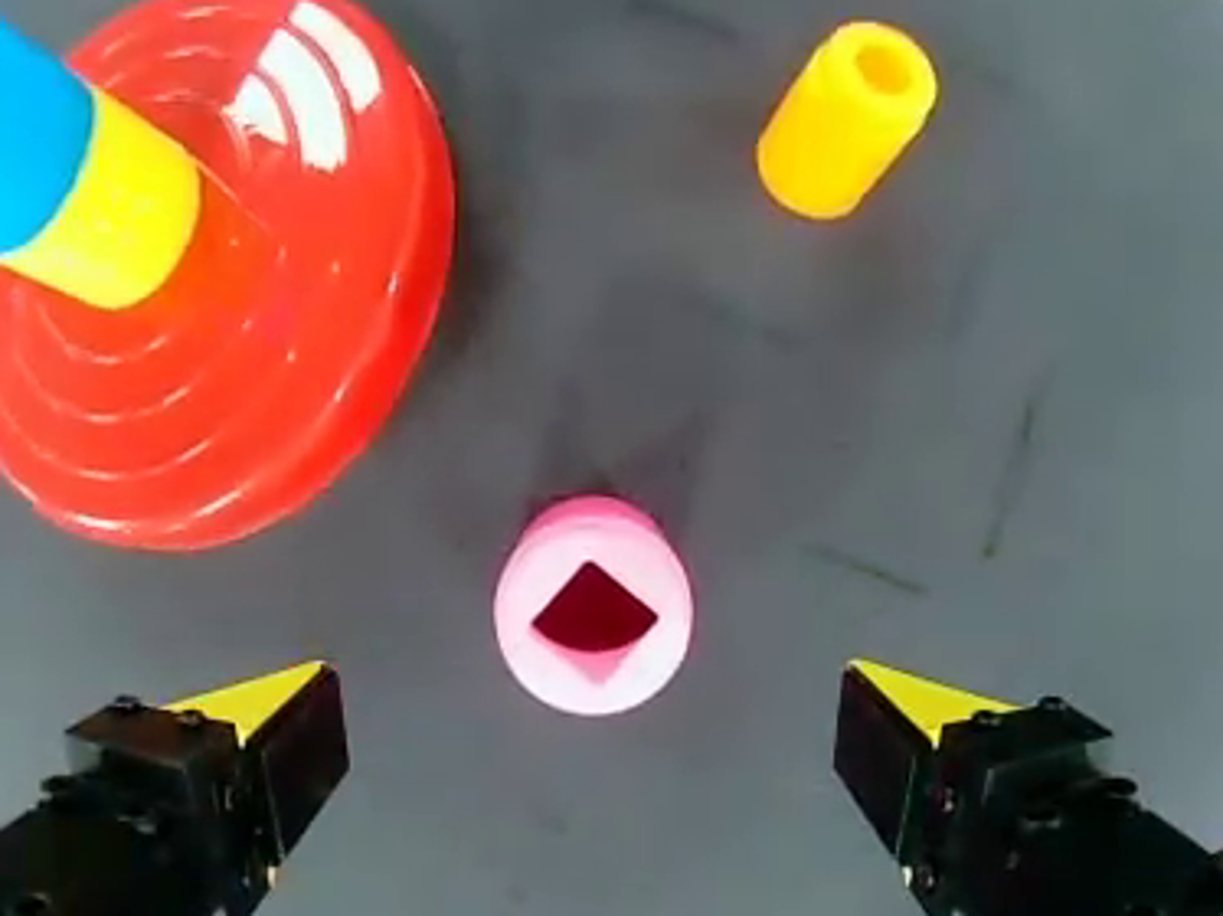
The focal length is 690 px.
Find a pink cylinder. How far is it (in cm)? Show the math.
Position in the image: (593, 600)
Endpoints: (495, 606), (691, 606)
Span in the image = 691 - 495 = 196 px
Real span ~ 3.3 cm
Distance = focal length * real span / span in the image = 690 * 3.3 / 196 = 11.6 cm
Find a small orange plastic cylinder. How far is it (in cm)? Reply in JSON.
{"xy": [861, 96], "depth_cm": 12.3}
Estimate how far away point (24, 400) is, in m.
0.140
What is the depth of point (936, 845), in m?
0.068
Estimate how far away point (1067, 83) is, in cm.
17.9
